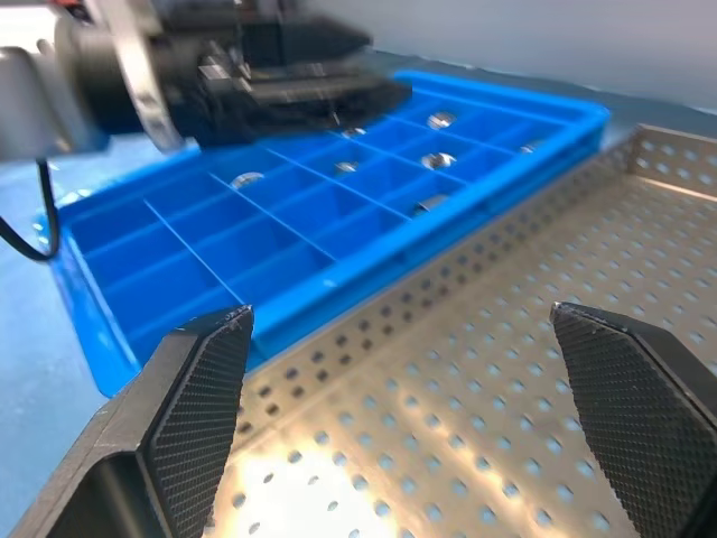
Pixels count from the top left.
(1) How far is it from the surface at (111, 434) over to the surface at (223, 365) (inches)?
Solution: ~1.0 inches.
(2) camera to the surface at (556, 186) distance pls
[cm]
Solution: ~30.6 centimeters.
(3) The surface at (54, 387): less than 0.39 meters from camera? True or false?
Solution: True.
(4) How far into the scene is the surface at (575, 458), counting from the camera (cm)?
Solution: ~19.8 centimeters.
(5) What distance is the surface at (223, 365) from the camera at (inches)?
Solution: ~3.3 inches.
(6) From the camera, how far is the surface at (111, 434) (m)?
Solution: ~0.060 meters.
